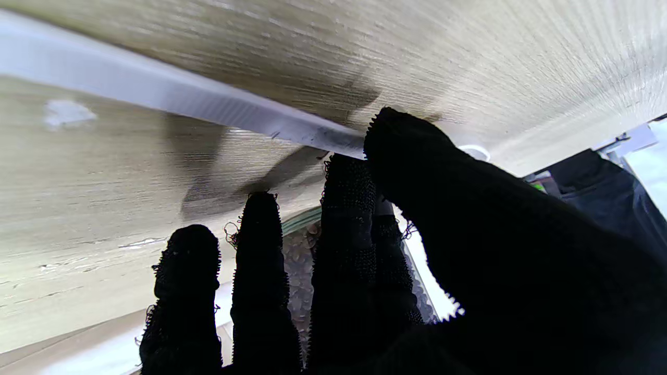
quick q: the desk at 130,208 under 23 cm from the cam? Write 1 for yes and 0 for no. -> 1
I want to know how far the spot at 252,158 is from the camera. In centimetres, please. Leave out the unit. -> 10
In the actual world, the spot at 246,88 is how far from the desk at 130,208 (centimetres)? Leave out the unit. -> 7
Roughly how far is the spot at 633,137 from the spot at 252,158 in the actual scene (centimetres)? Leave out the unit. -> 293
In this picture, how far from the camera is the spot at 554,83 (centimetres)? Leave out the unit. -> 15
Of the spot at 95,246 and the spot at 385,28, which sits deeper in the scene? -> spot at 95,246
